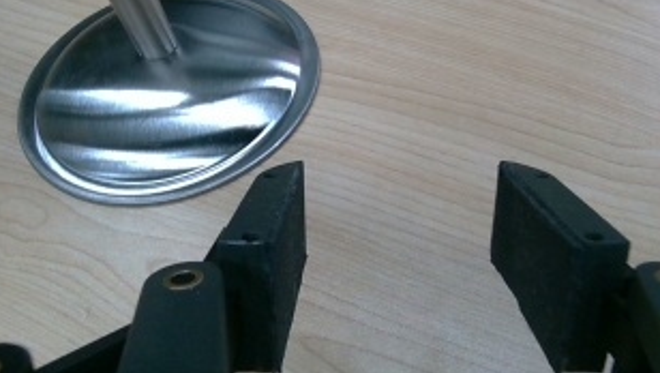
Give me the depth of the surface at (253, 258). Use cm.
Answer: About 7.5 centimetres
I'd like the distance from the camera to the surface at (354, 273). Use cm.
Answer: About 17.7 centimetres
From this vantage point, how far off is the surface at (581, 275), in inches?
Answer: About 2.7 inches
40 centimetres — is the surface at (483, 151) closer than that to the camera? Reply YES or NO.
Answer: YES
